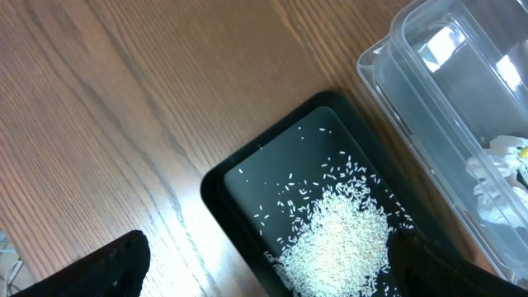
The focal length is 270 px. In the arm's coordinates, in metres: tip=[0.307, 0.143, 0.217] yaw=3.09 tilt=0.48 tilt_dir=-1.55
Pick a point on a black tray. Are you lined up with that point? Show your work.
Black tray: at (244, 184)
Where the gripper would land: (271, 182)
Offset right in the image ≈ -0.033 m
Offset up in the image ≈ -0.003 m
Image right, in the arm's axes = (cos(yaw), sin(yaw)) = (cos(3.09), sin(3.09)) = (-0.999, 0.052)
Image up, in the arm's axes = (-sin(yaw), cos(yaw)) = (-0.052, -0.999)
Move = offset right * image right + offset up * image up = -0.033 * (-0.999, 0.052) + (-0.003) * (-0.052, -0.999) = (0.033, 0.001) m
Target = tip + move = (0.307, 0.143) + (0.033, 0.001) = (0.340, 0.144) m
Distance to move = sqrt(0.033^2 + 0.001^2) = 0.033 m
Lined up (within 0.02 m)? 0.033 >= 0.02, so no
